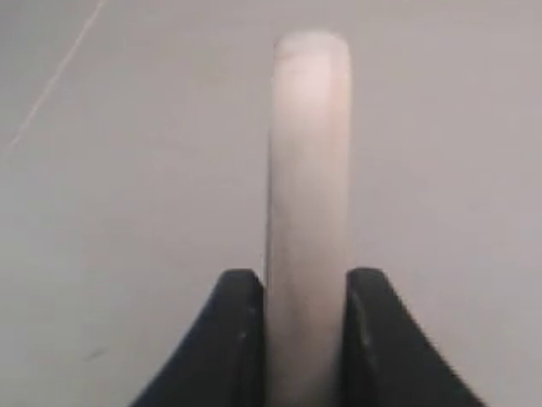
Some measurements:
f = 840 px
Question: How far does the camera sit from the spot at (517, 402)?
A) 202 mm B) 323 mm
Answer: B)

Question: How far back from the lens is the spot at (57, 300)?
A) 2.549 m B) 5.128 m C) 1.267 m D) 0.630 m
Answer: D)

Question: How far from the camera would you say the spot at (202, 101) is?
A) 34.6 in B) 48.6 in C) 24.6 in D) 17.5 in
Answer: C)

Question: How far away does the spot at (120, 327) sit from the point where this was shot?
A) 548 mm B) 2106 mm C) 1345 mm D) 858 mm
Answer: A)

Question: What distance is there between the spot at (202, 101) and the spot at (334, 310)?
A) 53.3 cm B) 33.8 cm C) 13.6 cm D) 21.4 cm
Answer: A)

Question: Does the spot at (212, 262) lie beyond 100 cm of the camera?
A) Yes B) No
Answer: B)

